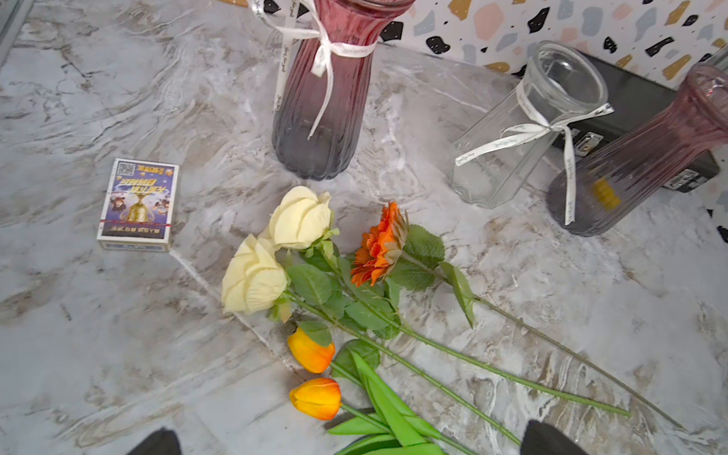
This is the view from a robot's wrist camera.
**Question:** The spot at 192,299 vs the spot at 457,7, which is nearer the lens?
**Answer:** the spot at 192,299

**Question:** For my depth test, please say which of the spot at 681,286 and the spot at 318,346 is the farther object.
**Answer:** the spot at 681,286

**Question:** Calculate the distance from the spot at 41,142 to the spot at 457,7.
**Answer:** 60.8 centimeters

